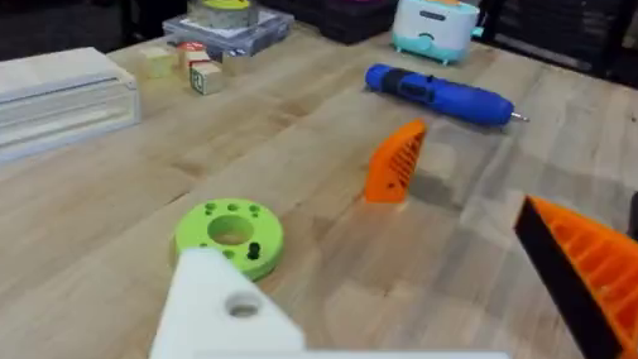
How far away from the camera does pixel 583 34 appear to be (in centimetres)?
163.4

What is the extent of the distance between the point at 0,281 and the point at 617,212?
23.14 inches

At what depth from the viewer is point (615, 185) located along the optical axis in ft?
1.829

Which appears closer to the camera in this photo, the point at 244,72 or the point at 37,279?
the point at 37,279

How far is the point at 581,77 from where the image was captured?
856mm

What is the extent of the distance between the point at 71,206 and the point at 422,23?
61.3cm

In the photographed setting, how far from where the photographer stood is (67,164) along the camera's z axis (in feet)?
1.473

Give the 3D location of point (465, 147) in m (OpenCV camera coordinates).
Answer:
(0.183, -0.040, 0.584)

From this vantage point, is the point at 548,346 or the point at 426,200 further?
the point at 426,200

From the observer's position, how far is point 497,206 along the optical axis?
1.602ft

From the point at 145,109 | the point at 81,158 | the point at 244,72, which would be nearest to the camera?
the point at 81,158

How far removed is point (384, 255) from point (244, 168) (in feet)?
0.576

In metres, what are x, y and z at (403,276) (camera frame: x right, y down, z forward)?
(0.071, 0.082, 0.388)

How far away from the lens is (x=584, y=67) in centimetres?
163.2

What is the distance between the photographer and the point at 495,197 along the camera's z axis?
1.644 ft

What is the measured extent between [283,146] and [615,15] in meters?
1.503

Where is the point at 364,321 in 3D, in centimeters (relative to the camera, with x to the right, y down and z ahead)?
(3.4, 10.7, 34.4)

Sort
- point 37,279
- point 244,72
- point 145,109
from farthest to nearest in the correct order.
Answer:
1. point 244,72
2. point 145,109
3. point 37,279

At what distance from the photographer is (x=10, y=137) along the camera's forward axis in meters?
0.453

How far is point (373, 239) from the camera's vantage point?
1.382 feet

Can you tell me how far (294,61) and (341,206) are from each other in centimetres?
36.1

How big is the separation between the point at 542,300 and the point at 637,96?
23.82 inches

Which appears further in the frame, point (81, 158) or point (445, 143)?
point (445, 143)
